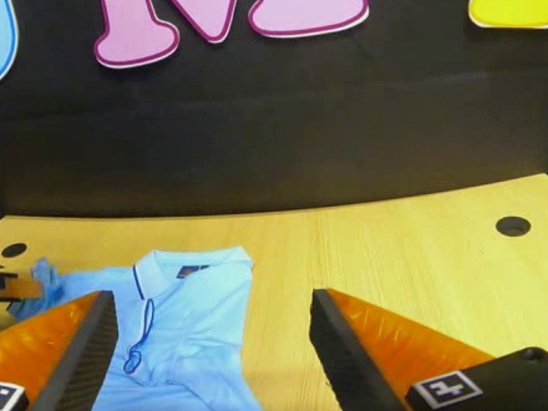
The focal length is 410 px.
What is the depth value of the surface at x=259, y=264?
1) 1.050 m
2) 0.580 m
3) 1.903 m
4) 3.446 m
2
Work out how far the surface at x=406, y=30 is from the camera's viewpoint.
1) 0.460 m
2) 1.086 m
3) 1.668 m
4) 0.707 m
1
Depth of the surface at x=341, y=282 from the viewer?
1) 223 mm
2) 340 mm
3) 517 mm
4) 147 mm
3
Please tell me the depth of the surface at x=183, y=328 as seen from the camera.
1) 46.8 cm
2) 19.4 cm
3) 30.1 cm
1
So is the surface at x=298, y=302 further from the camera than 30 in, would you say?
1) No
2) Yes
1
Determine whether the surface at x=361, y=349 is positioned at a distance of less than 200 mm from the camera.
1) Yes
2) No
1
